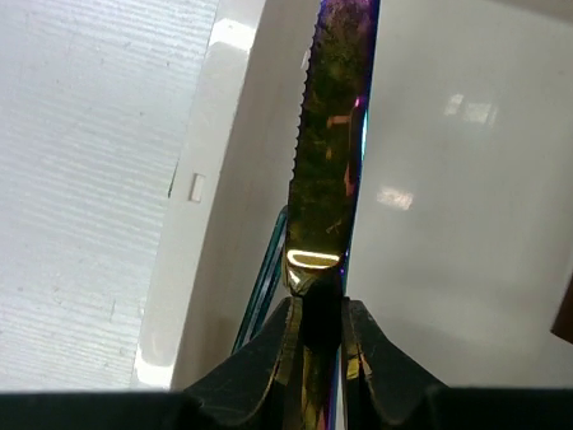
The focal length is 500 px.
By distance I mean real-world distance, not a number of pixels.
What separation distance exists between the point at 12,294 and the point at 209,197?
0.142 meters

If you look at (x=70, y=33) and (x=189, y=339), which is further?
(x=70, y=33)

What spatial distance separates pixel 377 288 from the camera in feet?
0.746

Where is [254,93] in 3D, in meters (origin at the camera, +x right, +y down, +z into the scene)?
(-0.010, -0.039, 0.163)

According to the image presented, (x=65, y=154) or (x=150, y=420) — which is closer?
(x=150, y=420)

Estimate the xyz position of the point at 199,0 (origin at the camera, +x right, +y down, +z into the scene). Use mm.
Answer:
(-38, -93, 225)

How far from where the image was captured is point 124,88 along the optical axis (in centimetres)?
23.1

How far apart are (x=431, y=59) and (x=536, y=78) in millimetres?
47

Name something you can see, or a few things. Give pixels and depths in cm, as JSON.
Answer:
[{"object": "iridescent blue-green metal knife", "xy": [332, 153], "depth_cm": 13.0}, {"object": "shallow cream-white plastic drawer", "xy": [492, 204], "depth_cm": 21.9}]

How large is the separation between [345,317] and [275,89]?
0.433 ft

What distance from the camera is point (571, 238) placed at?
0.712 feet

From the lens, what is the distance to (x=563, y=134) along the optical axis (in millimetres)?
214

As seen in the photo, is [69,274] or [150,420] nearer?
[150,420]

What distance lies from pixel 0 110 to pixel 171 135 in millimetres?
78

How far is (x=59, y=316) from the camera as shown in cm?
24.2

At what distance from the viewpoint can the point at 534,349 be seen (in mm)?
222

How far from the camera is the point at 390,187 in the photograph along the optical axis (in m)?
0.223

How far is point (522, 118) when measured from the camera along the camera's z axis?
21.5 cm
